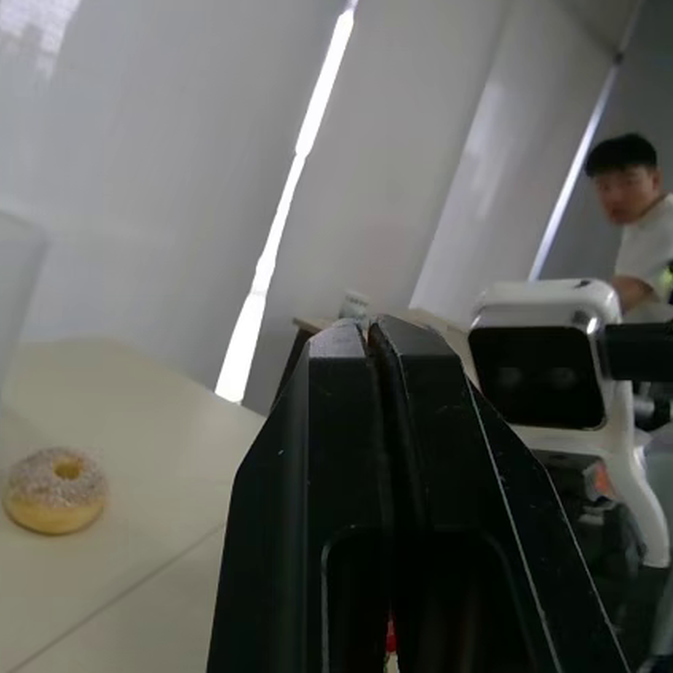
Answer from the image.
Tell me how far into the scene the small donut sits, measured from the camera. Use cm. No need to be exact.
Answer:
47 cm
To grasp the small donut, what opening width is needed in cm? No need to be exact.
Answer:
8 cm
